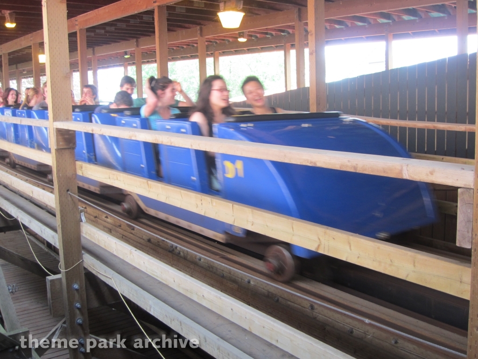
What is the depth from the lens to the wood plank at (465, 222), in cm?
114.9
